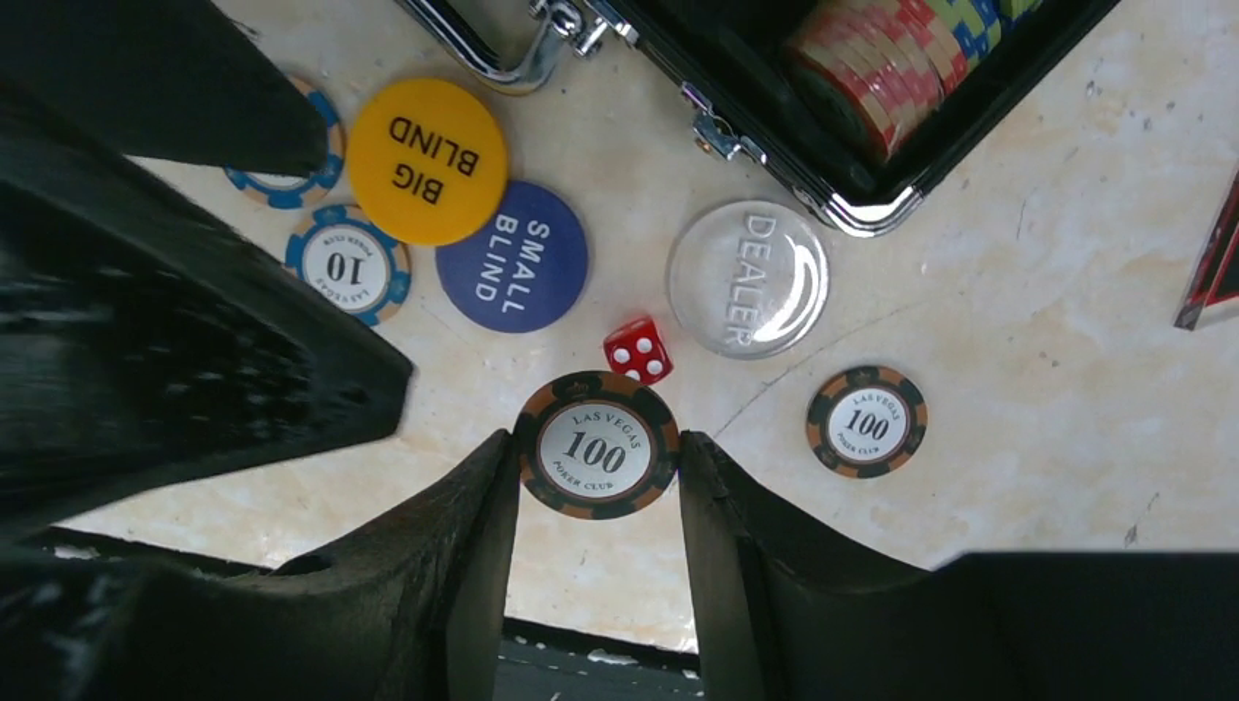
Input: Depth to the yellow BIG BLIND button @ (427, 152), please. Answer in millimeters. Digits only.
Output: 187
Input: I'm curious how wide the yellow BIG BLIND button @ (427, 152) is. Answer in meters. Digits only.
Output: 0.049
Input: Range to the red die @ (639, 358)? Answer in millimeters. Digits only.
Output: 193
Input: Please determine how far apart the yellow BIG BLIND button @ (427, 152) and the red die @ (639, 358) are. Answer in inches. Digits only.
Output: 3.5
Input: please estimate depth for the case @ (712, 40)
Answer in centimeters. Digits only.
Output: 14.6
